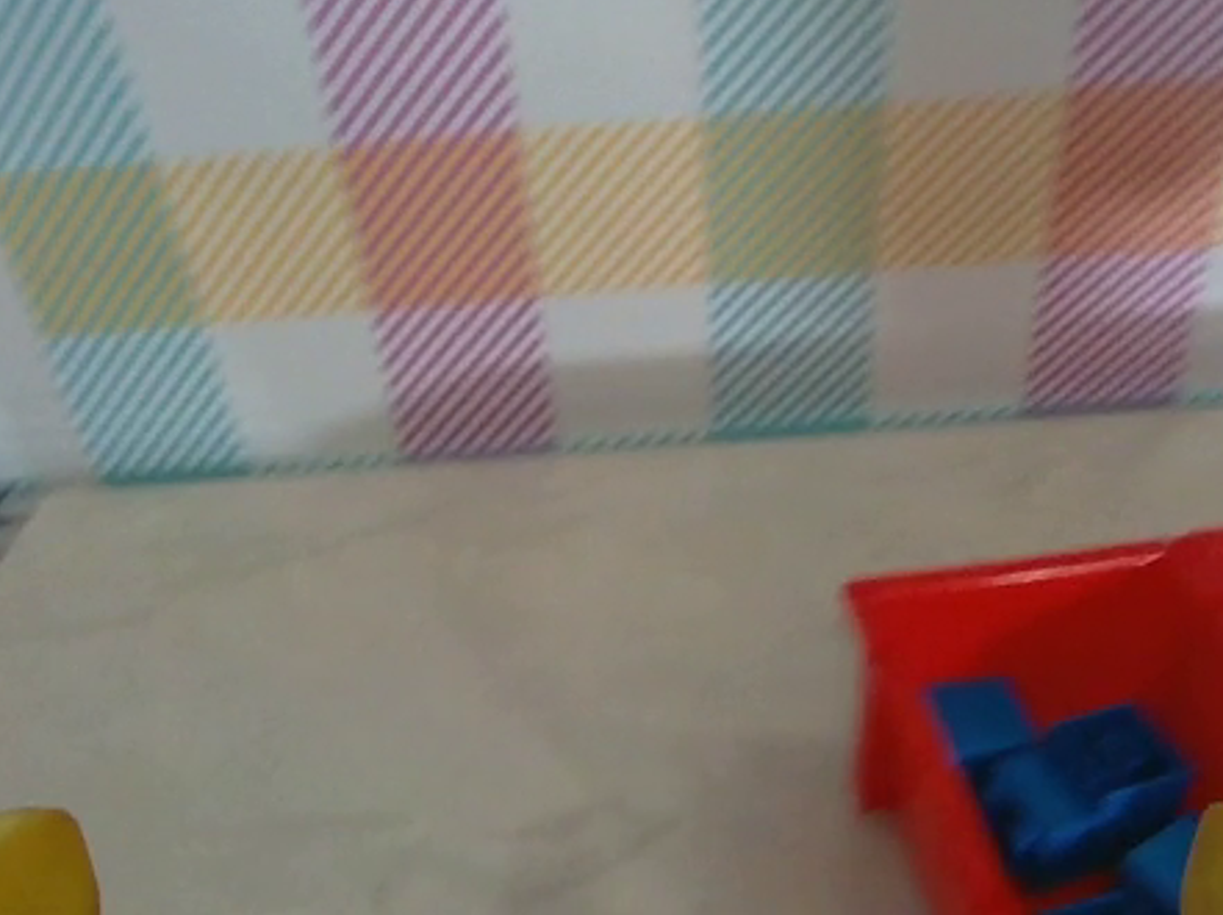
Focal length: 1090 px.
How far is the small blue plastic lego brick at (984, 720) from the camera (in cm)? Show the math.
Physical span ~ 2.7 cm
Edges: (967, 682), (999, 753)
Span in pixels = sqrt((999 - 967)**2 + (753 - 682)**2) = 78 px
Distance from the camera = focal length * physical span / span in pixels = 1090 * 2.7 / 78 = 37.7 cm
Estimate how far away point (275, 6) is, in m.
0.48
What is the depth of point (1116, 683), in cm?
38.8
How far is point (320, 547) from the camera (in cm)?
53.2
